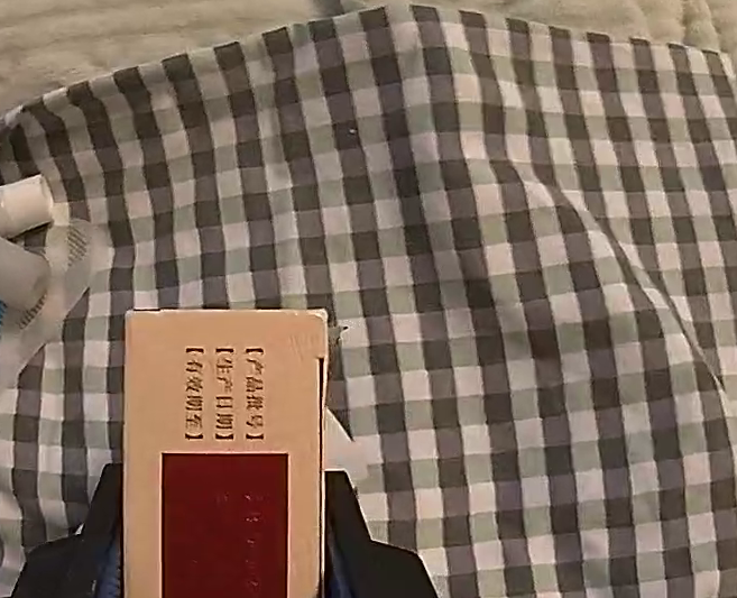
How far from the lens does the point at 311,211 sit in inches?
9.39

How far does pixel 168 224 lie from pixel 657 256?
173mm

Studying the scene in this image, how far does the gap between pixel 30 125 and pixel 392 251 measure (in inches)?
5.37

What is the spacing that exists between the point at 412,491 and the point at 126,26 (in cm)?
20.4

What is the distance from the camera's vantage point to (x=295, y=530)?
3.57 inches

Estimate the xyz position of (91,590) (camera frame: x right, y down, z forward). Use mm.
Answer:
(-34, 37, 76)

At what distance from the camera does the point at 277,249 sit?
0.767 feet

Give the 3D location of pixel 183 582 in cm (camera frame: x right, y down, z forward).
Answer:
(-2.4, 3.9, 8.7)

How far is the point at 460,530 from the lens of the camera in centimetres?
20.8

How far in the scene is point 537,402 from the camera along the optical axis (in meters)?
0.218

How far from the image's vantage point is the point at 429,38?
0.235 m

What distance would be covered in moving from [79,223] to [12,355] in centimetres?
5.3

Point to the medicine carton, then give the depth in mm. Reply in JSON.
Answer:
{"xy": [222, 532], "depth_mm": 89}

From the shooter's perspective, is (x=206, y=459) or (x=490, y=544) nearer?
(x=206, y=459)

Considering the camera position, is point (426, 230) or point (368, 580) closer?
point (368, 580)

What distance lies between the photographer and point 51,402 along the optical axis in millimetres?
202

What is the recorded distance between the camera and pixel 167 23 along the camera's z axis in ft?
0.804

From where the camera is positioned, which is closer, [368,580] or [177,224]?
[368,580]
